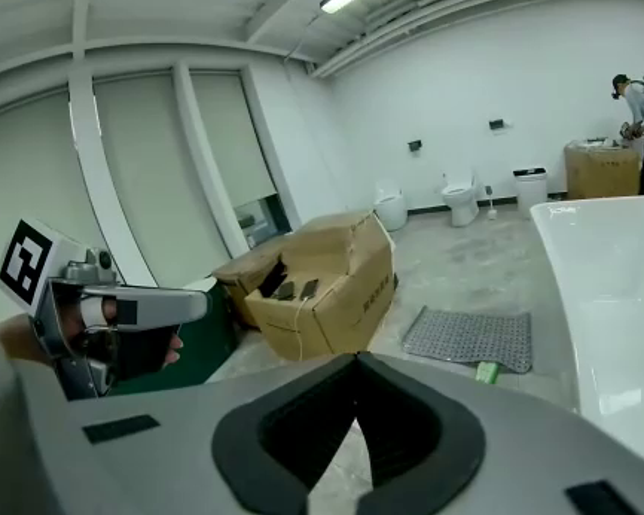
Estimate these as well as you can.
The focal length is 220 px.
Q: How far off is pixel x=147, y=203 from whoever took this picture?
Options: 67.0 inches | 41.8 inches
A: 67.0 inches
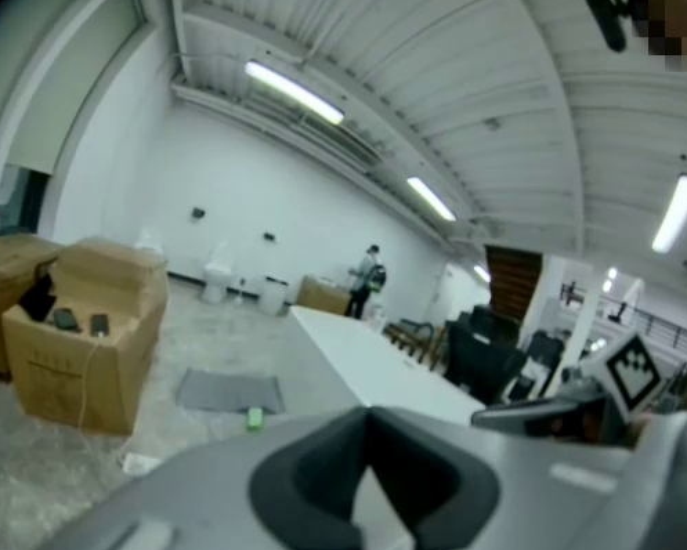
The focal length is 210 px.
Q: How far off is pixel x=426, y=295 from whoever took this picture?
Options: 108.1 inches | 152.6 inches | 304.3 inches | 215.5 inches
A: 215.5 inches
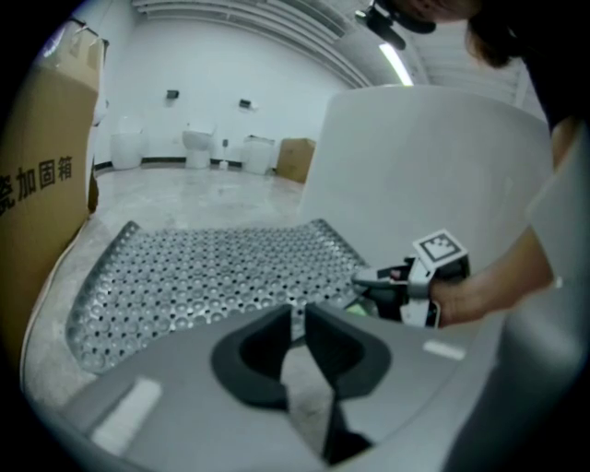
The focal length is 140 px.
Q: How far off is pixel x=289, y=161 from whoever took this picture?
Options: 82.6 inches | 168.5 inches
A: 82.6 inches
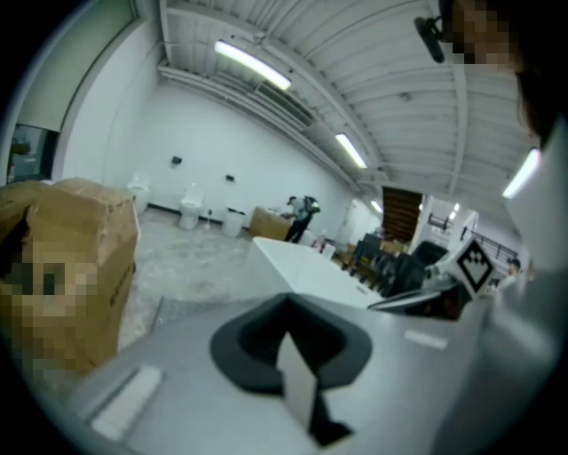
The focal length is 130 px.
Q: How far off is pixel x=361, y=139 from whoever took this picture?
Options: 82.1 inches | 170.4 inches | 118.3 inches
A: 82.1 inches
